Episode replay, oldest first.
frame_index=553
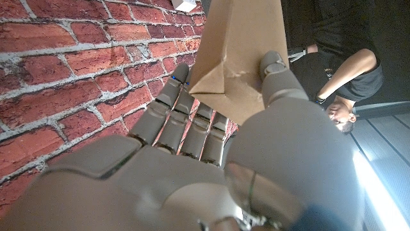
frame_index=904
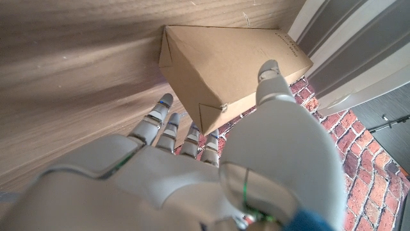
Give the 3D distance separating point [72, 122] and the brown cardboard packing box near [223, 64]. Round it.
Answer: 18 centimetres
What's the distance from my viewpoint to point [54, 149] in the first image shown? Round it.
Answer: 33 centimetres
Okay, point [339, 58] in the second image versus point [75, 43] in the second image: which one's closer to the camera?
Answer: Point [75, 43] in the second image
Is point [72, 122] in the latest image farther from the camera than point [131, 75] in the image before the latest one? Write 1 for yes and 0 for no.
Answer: 0
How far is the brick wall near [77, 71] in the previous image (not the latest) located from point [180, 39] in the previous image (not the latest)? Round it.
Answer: 53 centimetres
